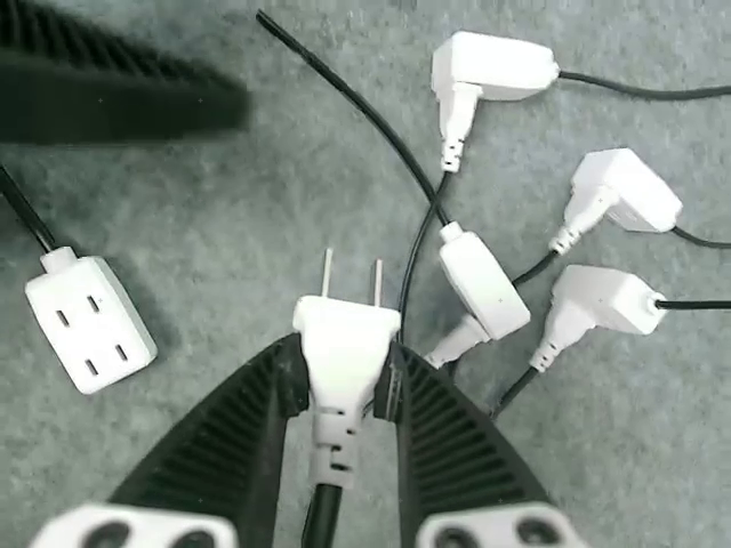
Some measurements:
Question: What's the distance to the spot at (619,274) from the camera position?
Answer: 0.242 m.

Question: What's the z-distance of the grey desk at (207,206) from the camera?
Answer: 0.228 m.

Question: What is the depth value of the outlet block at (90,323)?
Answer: 0.203 m.

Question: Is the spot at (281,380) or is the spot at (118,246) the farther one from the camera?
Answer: The spot at (118,246).

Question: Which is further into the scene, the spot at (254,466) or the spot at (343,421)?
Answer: The spot at (343,421).

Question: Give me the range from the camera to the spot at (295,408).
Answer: 0.121 m.

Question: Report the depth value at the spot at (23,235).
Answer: 0.212 m.

